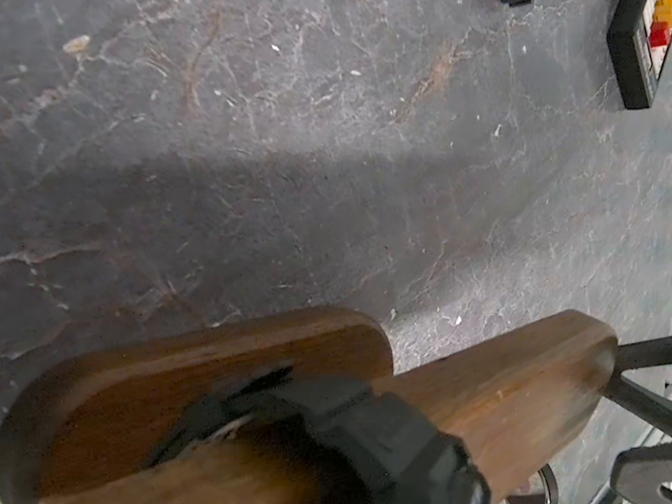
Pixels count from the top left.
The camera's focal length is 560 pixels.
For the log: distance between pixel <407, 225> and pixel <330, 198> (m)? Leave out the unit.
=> 0.047
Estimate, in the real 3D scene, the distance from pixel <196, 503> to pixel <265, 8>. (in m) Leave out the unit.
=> 0.148
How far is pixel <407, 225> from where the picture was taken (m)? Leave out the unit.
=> 0.246
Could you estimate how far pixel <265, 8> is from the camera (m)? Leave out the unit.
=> 0.189
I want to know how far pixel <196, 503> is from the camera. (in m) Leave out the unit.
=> 0.086
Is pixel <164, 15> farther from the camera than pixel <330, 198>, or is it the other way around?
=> pixel <330, 198>
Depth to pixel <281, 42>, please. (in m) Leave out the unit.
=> 0.194
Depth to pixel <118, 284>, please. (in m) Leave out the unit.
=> 0.161
